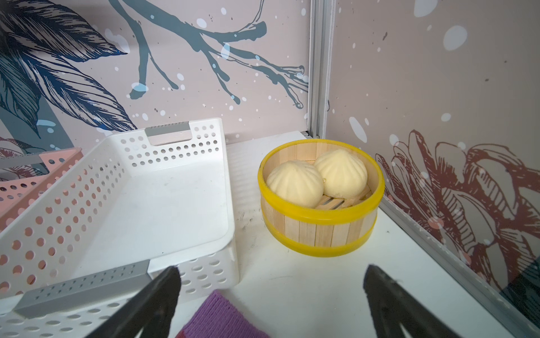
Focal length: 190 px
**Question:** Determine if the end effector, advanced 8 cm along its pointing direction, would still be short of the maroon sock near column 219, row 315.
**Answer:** no

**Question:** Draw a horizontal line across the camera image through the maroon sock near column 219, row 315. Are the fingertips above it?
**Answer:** Yes.

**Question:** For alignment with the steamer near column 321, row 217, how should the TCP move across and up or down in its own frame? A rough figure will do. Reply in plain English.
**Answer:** The gripper should go 5 cm right and 4 cm down.

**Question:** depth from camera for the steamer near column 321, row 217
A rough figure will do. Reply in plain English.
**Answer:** Its depth is about 19 cm.

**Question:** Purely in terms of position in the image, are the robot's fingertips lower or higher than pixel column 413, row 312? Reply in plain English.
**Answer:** In the image, the robot's fingertips appear higher than pixel column 413, row 312.

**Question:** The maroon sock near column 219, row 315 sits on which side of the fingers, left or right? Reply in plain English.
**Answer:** Left, no doubt.

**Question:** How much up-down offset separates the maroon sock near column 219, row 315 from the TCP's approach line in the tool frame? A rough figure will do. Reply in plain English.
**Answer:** You need 11 cm down.

